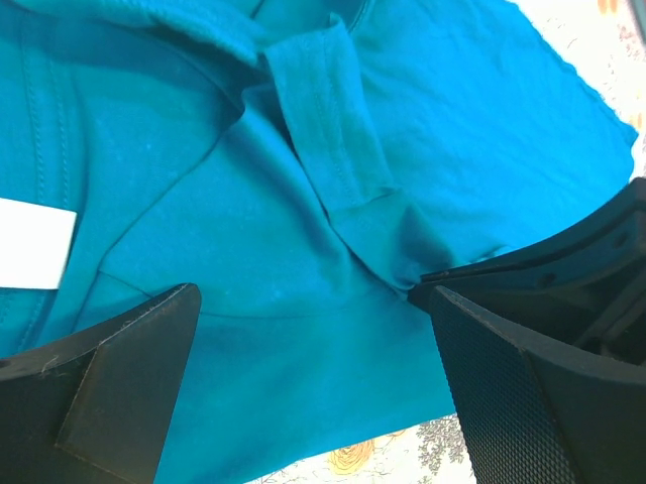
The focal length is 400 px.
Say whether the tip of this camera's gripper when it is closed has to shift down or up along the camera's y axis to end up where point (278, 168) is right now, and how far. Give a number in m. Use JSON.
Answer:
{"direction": "up", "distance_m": 0.050}

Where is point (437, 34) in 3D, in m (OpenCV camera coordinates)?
(0.076, -0.131, 0.243)

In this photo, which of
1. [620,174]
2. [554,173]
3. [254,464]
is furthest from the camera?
[620,174]

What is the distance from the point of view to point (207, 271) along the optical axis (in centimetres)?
15.4

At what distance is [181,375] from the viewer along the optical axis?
0.133 meters

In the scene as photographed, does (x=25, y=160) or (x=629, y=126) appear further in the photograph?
(x=629, y=126)

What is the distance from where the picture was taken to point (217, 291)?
157mm

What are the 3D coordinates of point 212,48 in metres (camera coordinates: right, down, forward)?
(-0.038, -0.073, 0.145)

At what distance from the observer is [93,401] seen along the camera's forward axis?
0.081 meters

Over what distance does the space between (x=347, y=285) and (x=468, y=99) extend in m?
0.166

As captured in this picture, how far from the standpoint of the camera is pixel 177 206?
0.146 m

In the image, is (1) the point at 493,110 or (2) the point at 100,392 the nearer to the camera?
(2) the point at 100,392

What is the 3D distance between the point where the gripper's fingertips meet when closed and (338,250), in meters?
0.045

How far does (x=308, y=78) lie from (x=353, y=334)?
12.6 centimetres

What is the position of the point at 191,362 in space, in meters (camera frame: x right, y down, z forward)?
(-0.049, 0.046, 0.155)

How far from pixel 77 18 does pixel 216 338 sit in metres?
0.121

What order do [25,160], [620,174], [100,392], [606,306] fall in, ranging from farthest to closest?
1. [620,174]
2. [606,306]
3. [25,160]
4. [100,392]

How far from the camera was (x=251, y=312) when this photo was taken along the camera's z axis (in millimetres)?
167

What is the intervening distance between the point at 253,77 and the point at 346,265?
95 mm

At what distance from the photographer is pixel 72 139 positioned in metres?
0.126

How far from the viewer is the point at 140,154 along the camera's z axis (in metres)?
0.138

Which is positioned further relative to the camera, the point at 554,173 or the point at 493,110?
the point at 554,173

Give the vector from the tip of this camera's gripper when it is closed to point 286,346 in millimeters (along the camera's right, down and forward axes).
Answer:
(-12, 27, 29)

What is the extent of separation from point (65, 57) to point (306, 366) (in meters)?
0.152

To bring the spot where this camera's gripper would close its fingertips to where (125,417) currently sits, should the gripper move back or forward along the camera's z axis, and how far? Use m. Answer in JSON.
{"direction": "back", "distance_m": 0.055}

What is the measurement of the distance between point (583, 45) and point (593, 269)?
381 millimetres

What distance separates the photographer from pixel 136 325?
101 millimetres
